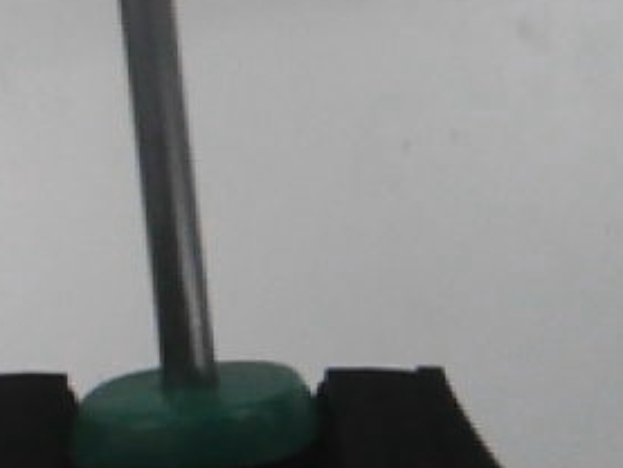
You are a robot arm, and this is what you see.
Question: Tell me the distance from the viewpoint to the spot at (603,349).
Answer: about 0.302 m

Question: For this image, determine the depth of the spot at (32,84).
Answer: about 0.314 m

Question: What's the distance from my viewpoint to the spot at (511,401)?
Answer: about 0.296 m

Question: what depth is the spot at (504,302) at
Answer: about 0.304 m

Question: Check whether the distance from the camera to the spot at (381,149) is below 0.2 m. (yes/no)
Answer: no

